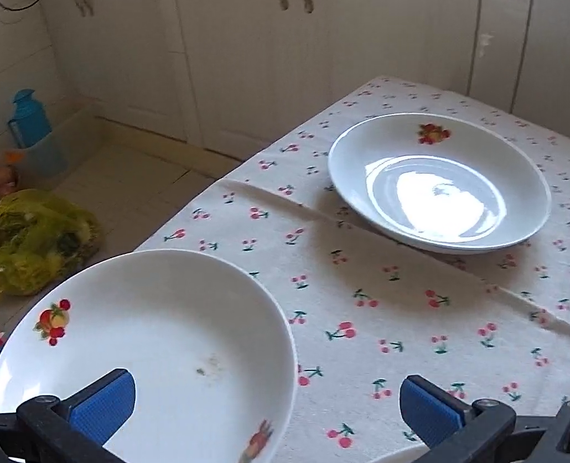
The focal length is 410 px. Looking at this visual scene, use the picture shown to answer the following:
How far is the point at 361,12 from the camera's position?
70.0 centimetres

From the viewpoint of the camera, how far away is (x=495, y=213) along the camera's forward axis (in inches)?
12.01

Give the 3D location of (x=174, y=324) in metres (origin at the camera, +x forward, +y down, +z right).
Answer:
(0.240, 0.056, -0.067)

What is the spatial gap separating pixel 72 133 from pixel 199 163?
0.570 meters

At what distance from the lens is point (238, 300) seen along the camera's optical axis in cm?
22.7

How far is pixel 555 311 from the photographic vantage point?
0.229 meters

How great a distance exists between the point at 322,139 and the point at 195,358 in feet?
0.842

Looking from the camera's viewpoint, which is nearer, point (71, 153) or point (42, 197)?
point (42, 197)

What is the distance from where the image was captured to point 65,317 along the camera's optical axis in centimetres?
23.5

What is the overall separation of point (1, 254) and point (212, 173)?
0.689 meters

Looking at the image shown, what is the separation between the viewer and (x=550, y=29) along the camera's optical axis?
50.1 cm

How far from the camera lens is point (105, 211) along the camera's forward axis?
1247 millimetres

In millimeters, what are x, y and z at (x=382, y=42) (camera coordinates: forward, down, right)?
(717, -364, 186)

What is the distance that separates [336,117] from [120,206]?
39.61 inches

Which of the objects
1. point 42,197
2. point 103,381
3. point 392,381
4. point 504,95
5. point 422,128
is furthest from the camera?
point 42,197

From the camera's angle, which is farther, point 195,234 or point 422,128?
point 422,128

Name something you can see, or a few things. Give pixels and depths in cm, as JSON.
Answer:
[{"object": "floor", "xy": [133, 188], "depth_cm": 132.0}]

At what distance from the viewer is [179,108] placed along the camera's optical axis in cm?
120.1
